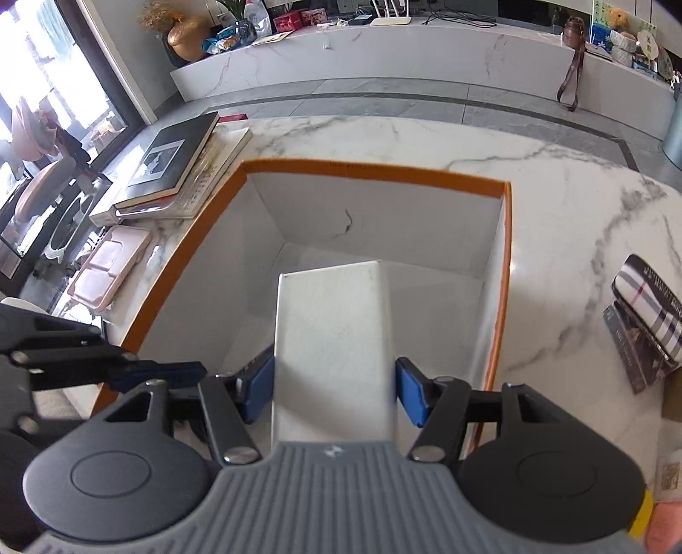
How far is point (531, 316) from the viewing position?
0.24 meters

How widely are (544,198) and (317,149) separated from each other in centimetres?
31.1

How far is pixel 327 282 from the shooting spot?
143 millimetres

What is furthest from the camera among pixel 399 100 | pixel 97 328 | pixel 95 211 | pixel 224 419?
pixel 399 100

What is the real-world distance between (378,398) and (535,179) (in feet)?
1.15

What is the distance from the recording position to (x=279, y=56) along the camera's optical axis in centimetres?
145.1

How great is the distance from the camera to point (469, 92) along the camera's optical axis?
1176 millimetres

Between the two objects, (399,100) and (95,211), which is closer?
(95,211)

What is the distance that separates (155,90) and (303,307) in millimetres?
2670

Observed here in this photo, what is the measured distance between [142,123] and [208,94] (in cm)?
64.9

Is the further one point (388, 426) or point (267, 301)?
point (267, 301)

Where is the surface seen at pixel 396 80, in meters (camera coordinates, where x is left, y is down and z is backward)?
(-0.304, -1.041, -1.349)

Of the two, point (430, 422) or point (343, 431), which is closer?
point (430, 422)

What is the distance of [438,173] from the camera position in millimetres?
191

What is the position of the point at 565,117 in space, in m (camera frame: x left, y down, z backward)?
(-1.014, -0.747, -0.985)

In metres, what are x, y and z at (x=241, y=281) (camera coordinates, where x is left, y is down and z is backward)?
(0.087, -0.005, -0.282)

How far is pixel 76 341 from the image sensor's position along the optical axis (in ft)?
0.38

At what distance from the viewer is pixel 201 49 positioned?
5.109ft

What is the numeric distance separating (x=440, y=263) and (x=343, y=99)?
4.516 ft

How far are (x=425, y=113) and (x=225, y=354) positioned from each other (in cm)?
123.7

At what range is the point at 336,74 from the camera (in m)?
1.46

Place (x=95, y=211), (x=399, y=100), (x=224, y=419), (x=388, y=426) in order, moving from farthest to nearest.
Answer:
(x=399, y=100)
(x=95, y=211)
(x=388, y=426)
(x=224, y=419)

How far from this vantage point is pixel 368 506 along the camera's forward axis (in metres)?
0.04
